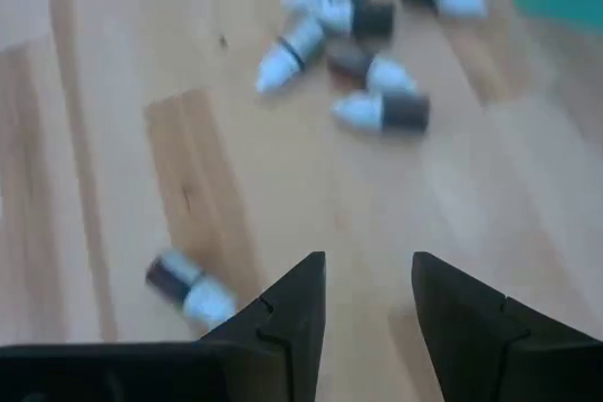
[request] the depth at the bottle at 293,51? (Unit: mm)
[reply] 191 millimeters or so.
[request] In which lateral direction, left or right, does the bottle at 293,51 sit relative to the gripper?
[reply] The bottle at 293,51? left.
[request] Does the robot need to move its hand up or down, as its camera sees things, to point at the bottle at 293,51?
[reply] That's a move up.
